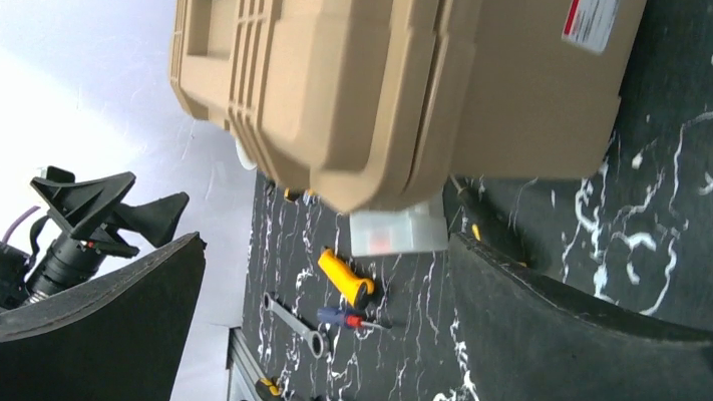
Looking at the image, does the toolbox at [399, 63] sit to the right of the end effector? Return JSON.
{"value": true}
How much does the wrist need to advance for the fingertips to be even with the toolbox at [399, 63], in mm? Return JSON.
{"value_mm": 57}
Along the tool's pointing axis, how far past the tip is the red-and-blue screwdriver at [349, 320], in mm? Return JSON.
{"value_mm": 126}
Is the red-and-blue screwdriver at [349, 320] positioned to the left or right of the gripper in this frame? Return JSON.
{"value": "right"}
